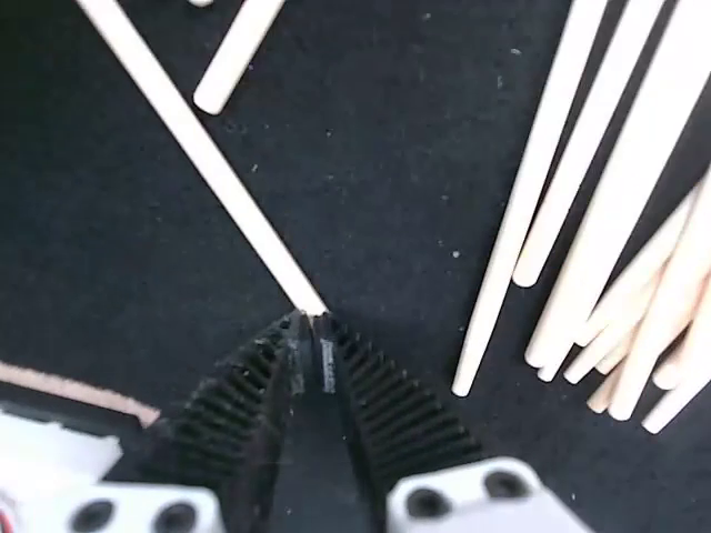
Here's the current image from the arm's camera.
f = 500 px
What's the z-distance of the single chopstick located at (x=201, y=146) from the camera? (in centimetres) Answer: 11 centimetres
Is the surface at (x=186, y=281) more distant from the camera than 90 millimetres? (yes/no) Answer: yes
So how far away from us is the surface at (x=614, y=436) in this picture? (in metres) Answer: 0.15 metres
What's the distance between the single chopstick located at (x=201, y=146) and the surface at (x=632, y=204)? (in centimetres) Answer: 10 centimetres
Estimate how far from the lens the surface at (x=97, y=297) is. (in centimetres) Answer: 13 centimetres
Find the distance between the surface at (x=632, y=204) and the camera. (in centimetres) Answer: 12 centimetres
